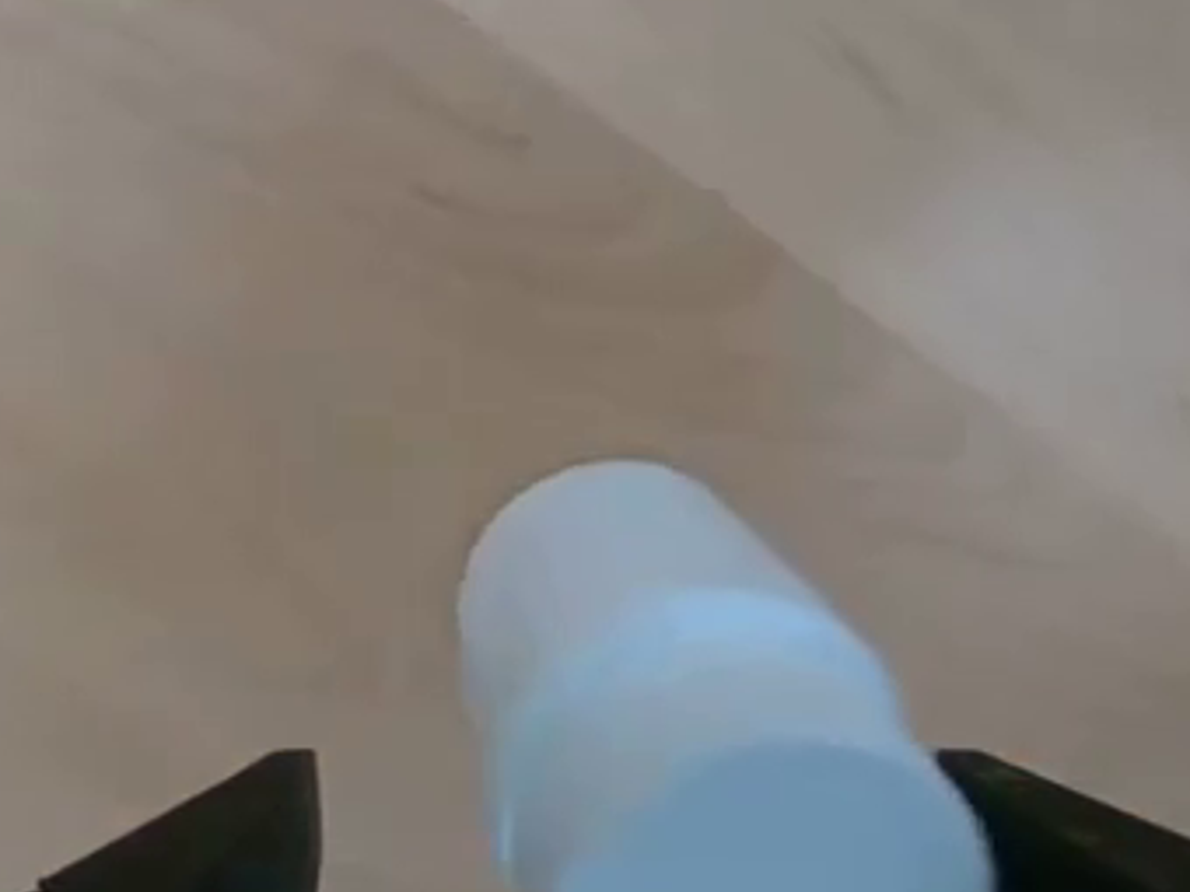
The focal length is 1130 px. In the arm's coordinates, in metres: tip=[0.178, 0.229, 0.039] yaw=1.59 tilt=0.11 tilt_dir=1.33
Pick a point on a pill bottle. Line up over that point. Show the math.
Pill bottle: at (715, 823)
Where the gripper would land: (617, 791)
Error right in the picture ~ 0.002 m
Error up in the picture ~ 0.012 m (measured parallel to the ground, though from here the point appears below the landing spot)
Picture right, in the arm's axes = (cos(yaw), sin(yaw)) = (cos(1.59), sin(1.59)) = (-0.019, 1.000)
Picture up, in the arm's axes = (-sin(yaw), cos(yaw)) = (-1.000, -0.019)
Move = error right * picture right + error up * picture up = 0.002 * (-0.019, 1.000) + 0.012 * (-1.000, -0.019) = (-0.012, 0.002) m
New position = tip + move = (0.178, 0.229) + (-0.012, 0.002) = (0.166, 0.231) m
Length of the move = sqrt((-0.012)**2 + 0.002**2) = 0.012 m
Already lined up (within 0.02 m)? 0.012 < 0.02, so yes
